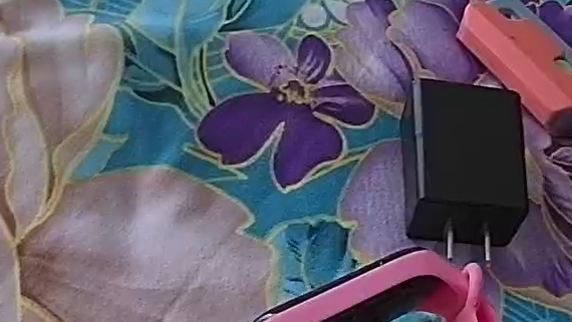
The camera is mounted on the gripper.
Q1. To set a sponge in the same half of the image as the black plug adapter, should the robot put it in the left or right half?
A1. right

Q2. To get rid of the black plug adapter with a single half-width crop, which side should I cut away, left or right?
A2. right

